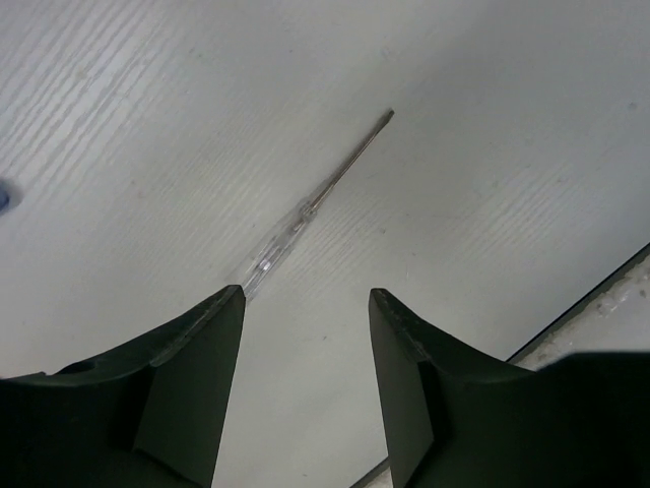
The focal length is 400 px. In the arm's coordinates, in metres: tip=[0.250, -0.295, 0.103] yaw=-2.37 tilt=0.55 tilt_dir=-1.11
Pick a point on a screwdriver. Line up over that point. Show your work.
Screwdriver: pixel (276, 246)
Where the gripper would land: (286, 229)
Offset right in the picture ≈ -0.006 m
Offset up in the picture ≈ -0.010 m
Picture right, in the arm's axes = (cos(yaw), sin(yaw)) = (cos(-2.37), sin(-2.37)) = (-0.717, -0.697)
Picture up, in the arm's axes = (-sin(yaw), cos(yaw)) = (0.697, -0.717)
Move = offset right × picture right + offset up × picture up = -0.006 × (-0.717, -0.697) + (-0.010) × (0.697, -0.717) = (-0.003, 0.011) m
New position = tip + move = (0.250, -0.295) + (-0.003, 0.011) = (0.247, -0.284) m
Length of the move = √((-0.003)² + 0.011²) = 0.011 m
Lined up to begin with (within 0.02 m)? 0.011 < 0.02, so yes
